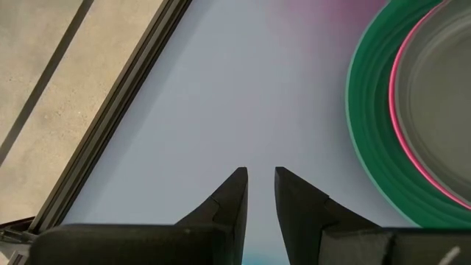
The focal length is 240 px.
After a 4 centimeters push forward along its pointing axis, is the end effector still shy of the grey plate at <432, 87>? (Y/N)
Y
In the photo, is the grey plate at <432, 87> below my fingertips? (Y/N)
N.
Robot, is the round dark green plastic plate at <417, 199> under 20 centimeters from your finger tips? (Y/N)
Y
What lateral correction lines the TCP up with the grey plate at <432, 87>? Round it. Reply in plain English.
The lateral offset of the grey plate at <432, 87> from the gripper fingertips is 0.15 meters to the right.
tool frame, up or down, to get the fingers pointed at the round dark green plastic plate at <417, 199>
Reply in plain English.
In the gripper's own frame, pointing straight at the round dark green plastic plate at <417, 199> requires the gripper to move down.
